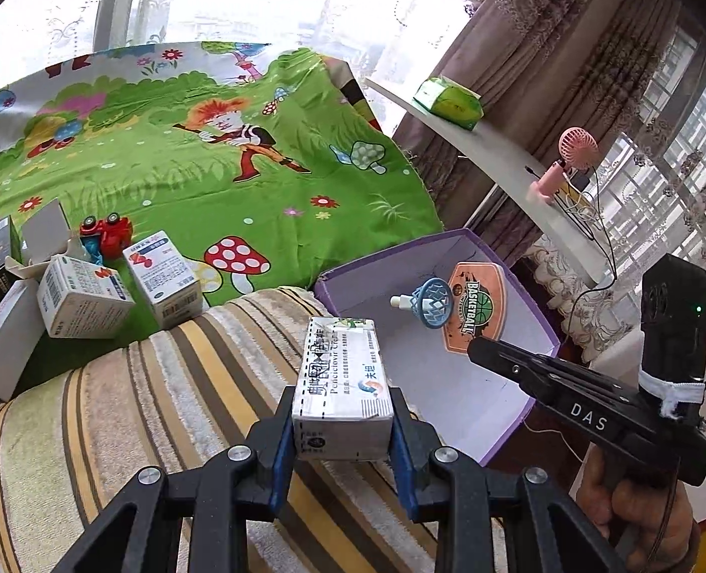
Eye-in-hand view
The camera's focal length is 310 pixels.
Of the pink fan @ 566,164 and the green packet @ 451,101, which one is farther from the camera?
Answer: The green packet.
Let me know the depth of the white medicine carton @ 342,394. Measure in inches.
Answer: 4.0 in.
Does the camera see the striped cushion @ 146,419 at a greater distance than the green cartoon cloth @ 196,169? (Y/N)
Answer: N.
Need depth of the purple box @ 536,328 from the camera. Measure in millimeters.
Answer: 422 mm.
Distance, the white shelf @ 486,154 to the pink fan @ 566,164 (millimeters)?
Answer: 176 mm.
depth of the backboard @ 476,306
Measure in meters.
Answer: 0.195 m.
